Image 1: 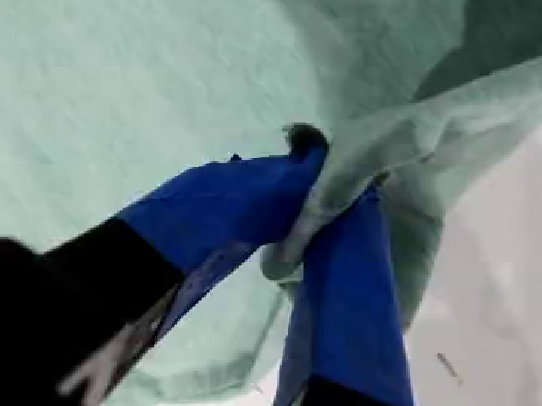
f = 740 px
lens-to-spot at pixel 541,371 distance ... 24.0 centimeters
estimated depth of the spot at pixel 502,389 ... 25.0 centimeters
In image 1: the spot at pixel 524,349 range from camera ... 23.7 centimeters
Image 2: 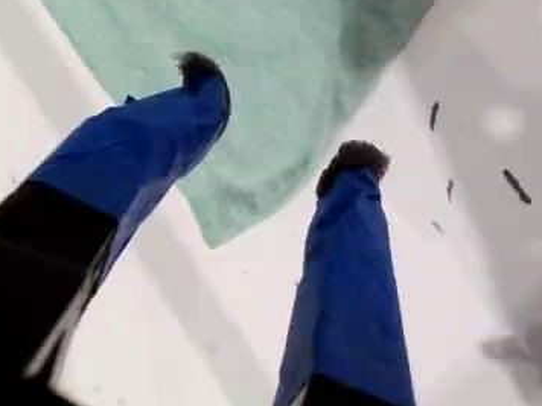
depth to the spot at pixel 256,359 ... 35.8 centimeters
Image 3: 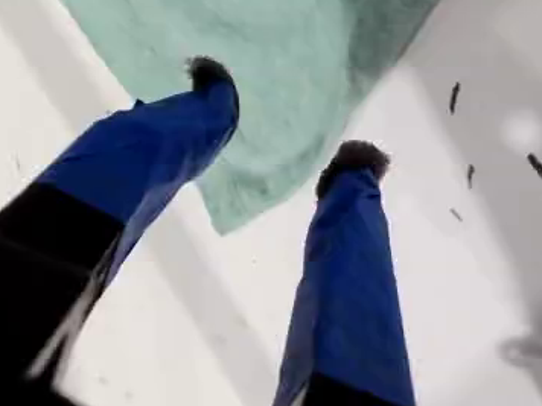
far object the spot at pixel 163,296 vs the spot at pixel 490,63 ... The spot at pixel 163,296
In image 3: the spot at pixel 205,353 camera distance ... 36.8 centimeters
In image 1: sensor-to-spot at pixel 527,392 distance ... 24.7 centimeters
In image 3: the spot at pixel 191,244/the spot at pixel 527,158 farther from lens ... The spot at pixel 191,244
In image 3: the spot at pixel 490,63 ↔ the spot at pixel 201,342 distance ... 20.5 centimeters
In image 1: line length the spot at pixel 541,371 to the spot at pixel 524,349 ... 1.1 centimeters
